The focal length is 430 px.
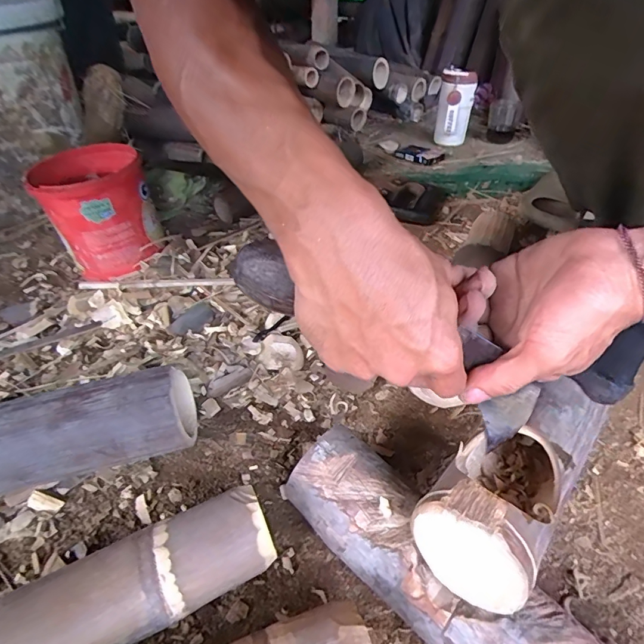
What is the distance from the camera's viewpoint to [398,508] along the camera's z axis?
30.0 cm

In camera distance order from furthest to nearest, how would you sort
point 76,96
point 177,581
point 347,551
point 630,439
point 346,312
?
1. point 76,96
2. point 630,439
3. point 347,551
4. point 177,581
5. point 346,312

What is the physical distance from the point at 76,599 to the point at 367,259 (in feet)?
0.861

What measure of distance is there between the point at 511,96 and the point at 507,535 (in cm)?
108.9

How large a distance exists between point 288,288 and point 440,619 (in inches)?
8.82

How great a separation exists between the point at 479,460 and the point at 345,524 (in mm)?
115

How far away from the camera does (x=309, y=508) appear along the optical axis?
0.323 metres

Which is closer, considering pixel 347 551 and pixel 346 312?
pixel 346 312

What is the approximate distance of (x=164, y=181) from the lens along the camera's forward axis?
80.2cm

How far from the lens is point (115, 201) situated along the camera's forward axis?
542 millimetres

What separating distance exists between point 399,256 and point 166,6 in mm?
187

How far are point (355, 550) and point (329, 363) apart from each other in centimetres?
14.8

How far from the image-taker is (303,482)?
330 millimetres

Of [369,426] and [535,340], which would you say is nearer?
[535,340]

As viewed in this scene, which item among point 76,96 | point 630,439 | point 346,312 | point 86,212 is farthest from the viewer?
point 76,96

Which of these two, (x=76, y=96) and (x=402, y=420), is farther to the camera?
(x=76, y=96)

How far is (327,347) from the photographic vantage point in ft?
0.771

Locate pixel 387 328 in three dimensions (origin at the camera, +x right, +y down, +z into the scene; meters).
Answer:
(0.033, 0.003, 0.213)

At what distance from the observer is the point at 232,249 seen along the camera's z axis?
0.642 m

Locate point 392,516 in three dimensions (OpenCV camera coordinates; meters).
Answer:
(0.049, 0.135, 0.297)

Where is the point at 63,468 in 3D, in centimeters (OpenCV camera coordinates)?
(-20.3, 11.5, 33.5)

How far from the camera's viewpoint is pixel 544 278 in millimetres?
260

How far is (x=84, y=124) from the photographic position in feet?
2.452
